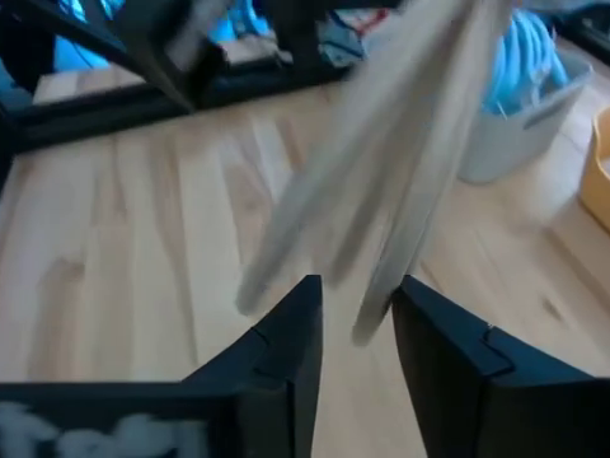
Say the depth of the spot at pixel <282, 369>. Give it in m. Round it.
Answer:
I'd say 0.06 m.
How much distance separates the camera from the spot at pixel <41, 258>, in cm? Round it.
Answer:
The depth is 38 cm.
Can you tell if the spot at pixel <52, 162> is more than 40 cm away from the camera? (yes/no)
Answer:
yes
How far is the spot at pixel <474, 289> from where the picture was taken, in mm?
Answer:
Its depth is about 315 mm.
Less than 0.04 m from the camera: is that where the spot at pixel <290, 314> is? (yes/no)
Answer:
no
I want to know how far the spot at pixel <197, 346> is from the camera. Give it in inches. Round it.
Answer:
I'd say 12 in.
